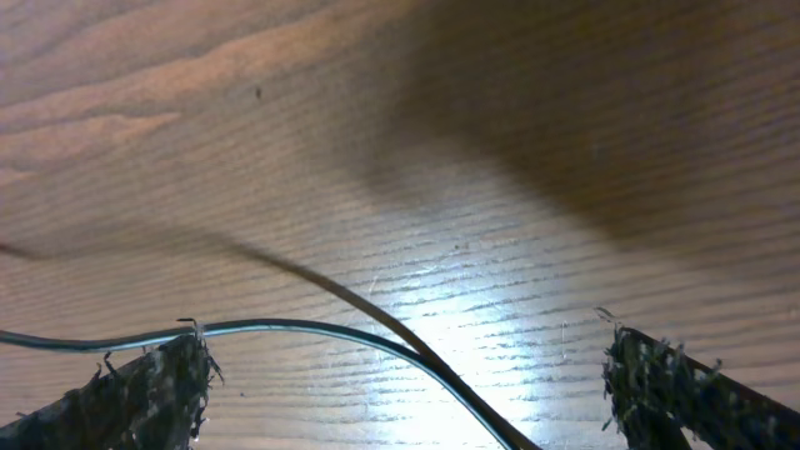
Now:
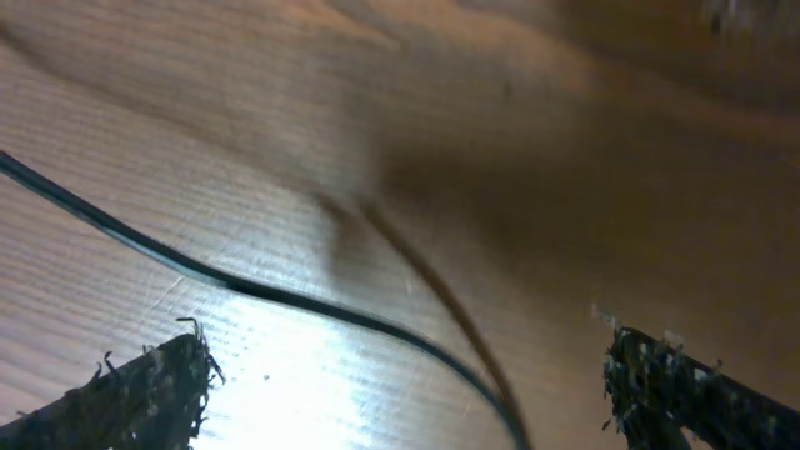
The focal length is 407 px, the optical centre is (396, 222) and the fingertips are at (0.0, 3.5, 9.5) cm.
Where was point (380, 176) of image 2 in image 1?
[222, 212]
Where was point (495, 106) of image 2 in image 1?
[258, 110]
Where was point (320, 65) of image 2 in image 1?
[149, 159]
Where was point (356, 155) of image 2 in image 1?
[200, 206]
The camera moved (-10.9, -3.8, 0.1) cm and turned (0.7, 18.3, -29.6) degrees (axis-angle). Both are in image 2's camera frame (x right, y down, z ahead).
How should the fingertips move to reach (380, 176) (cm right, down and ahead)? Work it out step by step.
In image 1: (222, 212)
Lens distortion: small
Without the rotation = (222, 212) rotated by (-0.7, -18.3, 29.6) degrees = (79, 75)
Shift in x = 79 - 380 = -301 px
Pixels from centre = 79 - 396 = -317 px
Depth = (focal length · move right - pixels from centre · move ahead) / shift = (407 · (-10.9) - (-317) · 0.1) / (-301) = (-4436.3 - (-31.7)) / (-301) = -4404.6 / (-301) = 14.6 cm
Right of the camera = (x - centre x) · depth / focal length = (380 - 396) · 14.6 / 407 = -0.6 cm
Down from the camera = (y - centre y) · depth / focal length = (176 - 222) · 14.6 / 407 = -1.7 cm
Offset = (right, down, depth) - fingertips = (-0.6, -1.7, 14.6) - (0.0, 3.5, 9.5) = (-0.6, -5.2, 5.1) cm
Between the fingers? no
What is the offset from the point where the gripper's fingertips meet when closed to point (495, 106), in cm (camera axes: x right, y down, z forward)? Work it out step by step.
In image 1: (258, 110)
Lens distortion: small
Without the rotation = (258, 110) rotated by (-0.7, -18.3, 29.6) degrees = (187, 2)
Shift in x = 187 - 495 = -308 px
Pixels from centre = 187 - 396 = -209 px
Depth = (focal length · move right - pixels from centre · move ahead) / shift = (407 · (-10.9) - (-209) · 0.1) / (-308) = (-4436.3 - (-20.9)) / (-308) = -4415.4 / (-308) = 14.3 cm
Right of the camera = (x - centre x) · depth / focal length = (495 - 396) · 14.3 / 407 = 3.5 cm
Down from the camera = (y - centre y) · depth / focal length = (106 - 222) · 14.3 / 407 = -4.1 cm
Offset = (right, down, depth) - fingertips = (3.5, -4.1, 14.3) - (0.0, 3.5, 9.5) = (3.5, -7.6, 4.8) cm
Between the fingers? no
